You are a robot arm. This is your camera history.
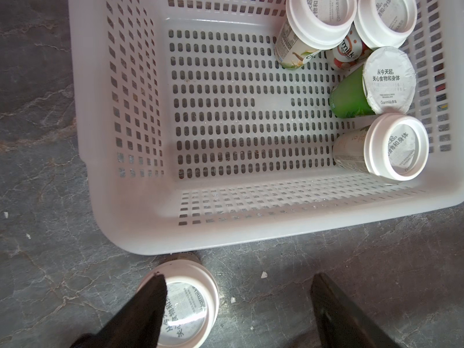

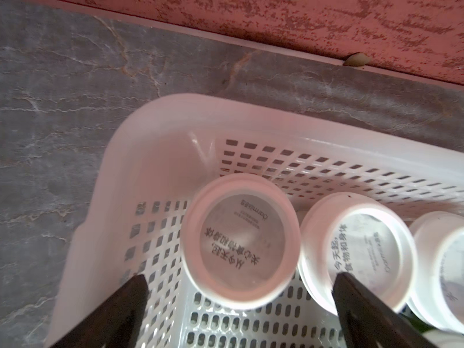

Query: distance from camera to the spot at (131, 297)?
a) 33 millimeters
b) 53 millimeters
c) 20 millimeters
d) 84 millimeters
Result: d) 84 millimeters
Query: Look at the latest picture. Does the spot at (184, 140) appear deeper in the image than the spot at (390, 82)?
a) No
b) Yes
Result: a) No
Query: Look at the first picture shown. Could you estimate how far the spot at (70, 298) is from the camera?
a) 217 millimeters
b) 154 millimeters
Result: a) 217 millimeters
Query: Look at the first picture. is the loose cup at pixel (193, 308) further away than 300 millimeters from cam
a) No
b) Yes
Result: a) No
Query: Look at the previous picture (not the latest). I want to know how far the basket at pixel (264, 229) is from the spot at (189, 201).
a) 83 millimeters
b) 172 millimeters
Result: a) 83 millimeters
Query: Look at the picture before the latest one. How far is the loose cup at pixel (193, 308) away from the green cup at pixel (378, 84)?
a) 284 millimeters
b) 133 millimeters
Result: a) 284 millimeters
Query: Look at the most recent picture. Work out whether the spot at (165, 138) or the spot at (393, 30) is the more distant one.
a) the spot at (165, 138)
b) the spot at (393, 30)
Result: b) the spot at (393, 30)
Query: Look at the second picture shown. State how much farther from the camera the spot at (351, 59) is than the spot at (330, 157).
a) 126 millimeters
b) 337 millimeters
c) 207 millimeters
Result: a) 126 millimeters
